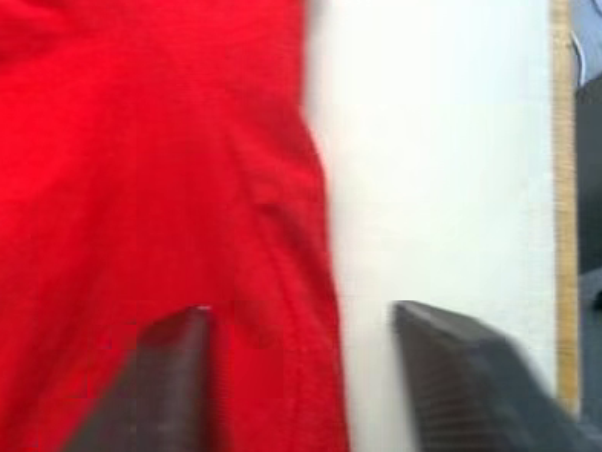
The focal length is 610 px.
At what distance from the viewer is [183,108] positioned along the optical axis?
0.108 meters

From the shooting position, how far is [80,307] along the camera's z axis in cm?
9.5

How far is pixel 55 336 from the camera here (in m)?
0.091

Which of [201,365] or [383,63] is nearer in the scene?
[201,365]

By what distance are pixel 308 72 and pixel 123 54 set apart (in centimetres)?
4.1

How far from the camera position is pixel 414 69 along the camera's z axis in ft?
0.439

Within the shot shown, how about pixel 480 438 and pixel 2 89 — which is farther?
pixel 2 89

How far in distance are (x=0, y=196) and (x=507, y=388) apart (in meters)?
0.085

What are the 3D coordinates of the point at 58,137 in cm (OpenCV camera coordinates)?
(-4.5, -1.7, 11.0)

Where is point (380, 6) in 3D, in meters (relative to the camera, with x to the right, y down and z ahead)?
(0.018, -0.049, 0.143)

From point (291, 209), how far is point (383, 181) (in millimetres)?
28

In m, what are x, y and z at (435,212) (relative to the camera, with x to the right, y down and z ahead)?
(0.025, -0.002, 0.116)

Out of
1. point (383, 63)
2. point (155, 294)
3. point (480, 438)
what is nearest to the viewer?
point (480, 438)

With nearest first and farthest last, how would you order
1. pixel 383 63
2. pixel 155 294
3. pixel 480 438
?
pixel 480 438 → pixel 155 294 → pixel 383 63

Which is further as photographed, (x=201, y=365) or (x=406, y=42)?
(x=406, y=42)

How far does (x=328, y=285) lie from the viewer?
0.096 metres

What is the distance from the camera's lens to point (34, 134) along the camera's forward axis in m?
0.110

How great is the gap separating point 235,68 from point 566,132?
6.4cm

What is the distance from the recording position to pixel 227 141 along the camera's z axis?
10.3 cm

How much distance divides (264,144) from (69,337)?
0.149ft

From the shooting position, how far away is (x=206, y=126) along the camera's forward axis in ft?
0.344

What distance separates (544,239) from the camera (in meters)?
0.113

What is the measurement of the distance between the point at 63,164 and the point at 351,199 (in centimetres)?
5.4
